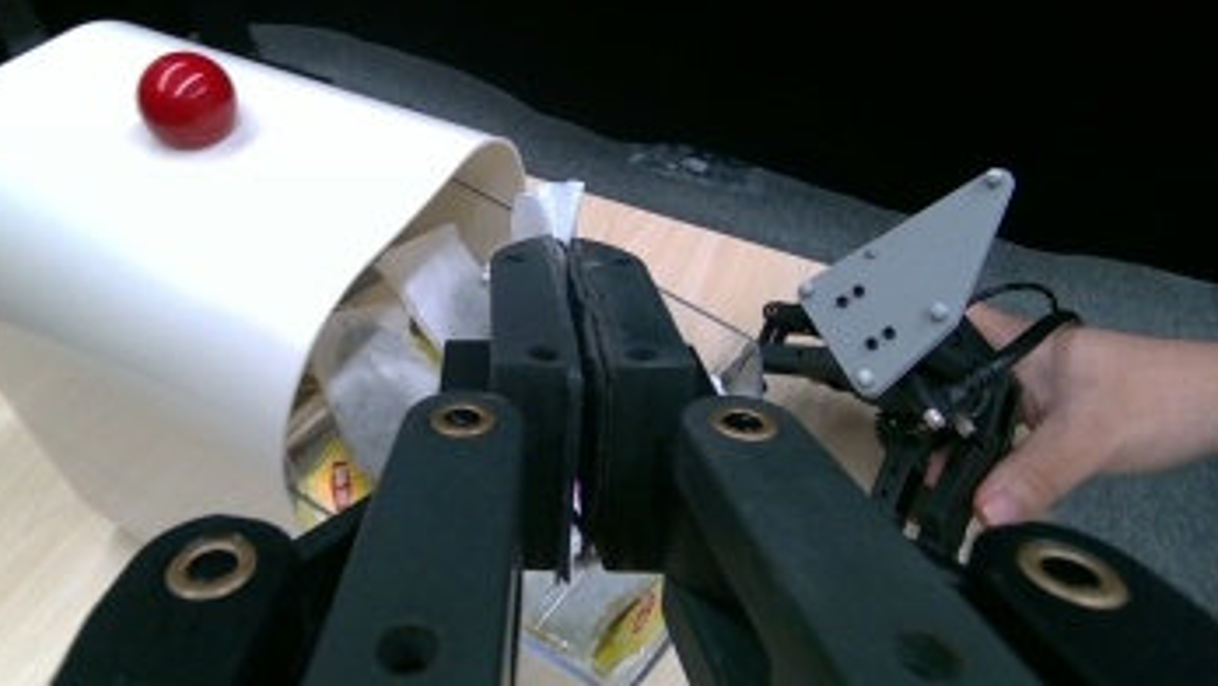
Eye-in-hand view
### An arrow drawn on the photo from the red knob to the thin white packet located at (547, 211) points which way horizontally, left or right?
Right

### If I want a cropped picture showing the thin white packet located at (547, 211) without the red knob, should I cut from the left or right side?
Left

### Which is nearer to bumping into the top border of the picture: the red knob or the thin white packet located at (547, 211)?
The red knob

### Measuring in pixels up from the bottom edge of the photo, is the red knob at a lesser height than the thin white packet located at (547, 211)?
No

